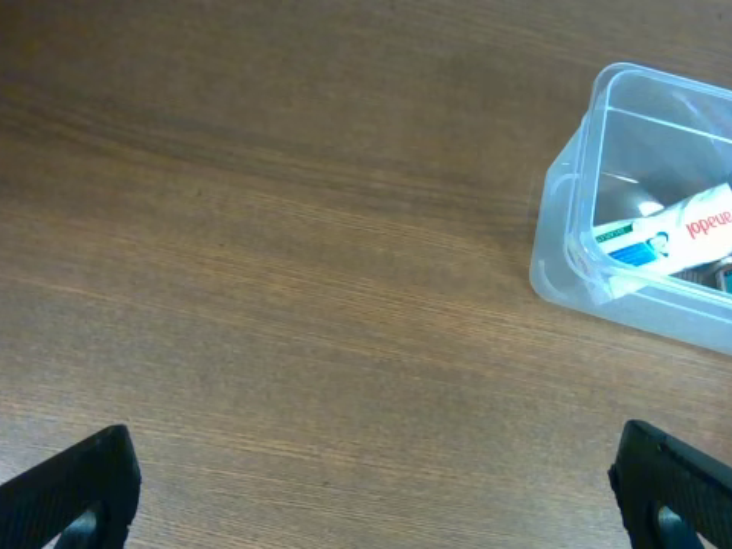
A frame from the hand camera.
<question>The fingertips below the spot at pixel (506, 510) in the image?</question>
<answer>No</answer>
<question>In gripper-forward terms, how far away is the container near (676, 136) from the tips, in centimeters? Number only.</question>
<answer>25.8</answer>
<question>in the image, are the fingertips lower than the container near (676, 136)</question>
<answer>Yes</answer>
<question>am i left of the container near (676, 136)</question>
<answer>Yes</answer>
